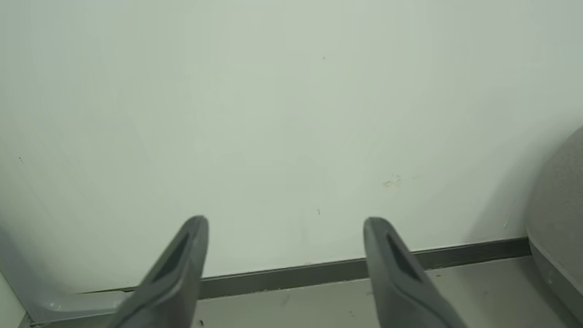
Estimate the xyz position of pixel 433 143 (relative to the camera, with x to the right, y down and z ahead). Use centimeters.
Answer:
(22.8, -3.2, 62.6)

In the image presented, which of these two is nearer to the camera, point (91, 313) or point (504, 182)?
point (91, 313)

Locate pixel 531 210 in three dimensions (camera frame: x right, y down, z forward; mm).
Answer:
(409, 78, 648)

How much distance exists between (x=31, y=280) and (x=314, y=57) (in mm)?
567

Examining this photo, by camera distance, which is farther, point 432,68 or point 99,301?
point 99,301

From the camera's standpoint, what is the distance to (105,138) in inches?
22.02

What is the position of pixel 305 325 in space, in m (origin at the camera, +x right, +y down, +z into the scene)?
(0.025, 0.281, 0.645)

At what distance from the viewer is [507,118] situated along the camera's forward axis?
619 millimetres

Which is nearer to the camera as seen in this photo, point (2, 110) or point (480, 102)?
point (2, 110)

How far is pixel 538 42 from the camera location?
569mm

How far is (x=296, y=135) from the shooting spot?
593mm

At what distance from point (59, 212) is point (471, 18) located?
672 mm

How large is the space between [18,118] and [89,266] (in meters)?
0.272

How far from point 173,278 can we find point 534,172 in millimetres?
740

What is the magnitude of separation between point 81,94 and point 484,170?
63.5 centimetres

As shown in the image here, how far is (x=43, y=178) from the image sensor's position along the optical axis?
1.876 ft

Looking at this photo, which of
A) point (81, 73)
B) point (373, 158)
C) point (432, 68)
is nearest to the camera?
point (81, 73)

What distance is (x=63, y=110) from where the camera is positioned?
0.534m

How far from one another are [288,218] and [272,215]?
2.8 cm

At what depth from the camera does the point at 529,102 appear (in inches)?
24.05

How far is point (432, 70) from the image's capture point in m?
0.572

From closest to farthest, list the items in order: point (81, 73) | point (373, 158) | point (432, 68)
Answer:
point (81, 73)
point (432, 68)
point (373, 158)

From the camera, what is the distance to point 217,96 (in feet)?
1.816
